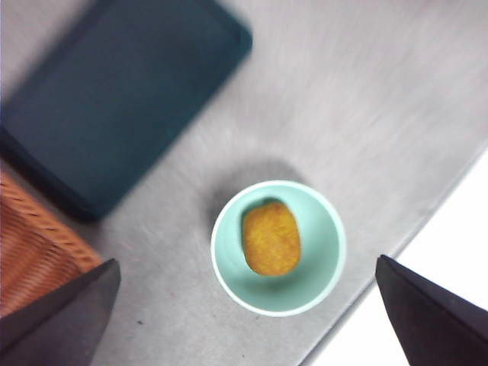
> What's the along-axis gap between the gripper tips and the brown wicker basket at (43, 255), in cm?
20.2 cm
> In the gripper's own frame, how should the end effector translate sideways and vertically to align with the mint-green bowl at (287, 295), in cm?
right: 3.4 cm / down: 14.4 cm
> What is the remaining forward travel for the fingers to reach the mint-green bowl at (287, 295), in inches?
6.6 in
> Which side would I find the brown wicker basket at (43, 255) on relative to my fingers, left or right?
left
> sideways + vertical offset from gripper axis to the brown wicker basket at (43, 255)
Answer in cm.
left: 21.2 cm / down: 12.3 cm
